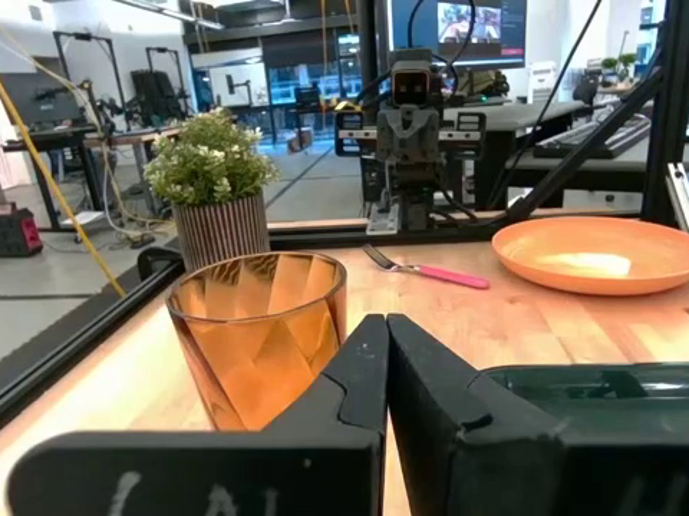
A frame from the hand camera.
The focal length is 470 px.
### With the camera turning leftward, would whatever is at the centre of the current view leave the shot later or earlier than the plant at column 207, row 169?
earlier

### Compared with the plant, does the cup need the focus ring turned more toward minimum focus?
yes

### If a level laser beam moves upward across the image from its bottom, which of the cup or the plant does it cross first?
the cup

### Reading the picture upward from its lower edge, which comes last, the cup or the plant?
the plant

